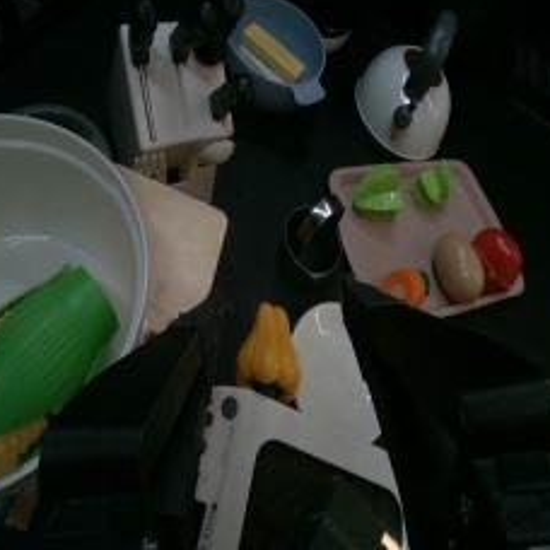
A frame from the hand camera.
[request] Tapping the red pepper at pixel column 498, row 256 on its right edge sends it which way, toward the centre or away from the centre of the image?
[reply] Toward the centre
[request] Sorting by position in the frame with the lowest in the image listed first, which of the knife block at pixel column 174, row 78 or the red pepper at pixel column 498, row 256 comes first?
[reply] The red pepper
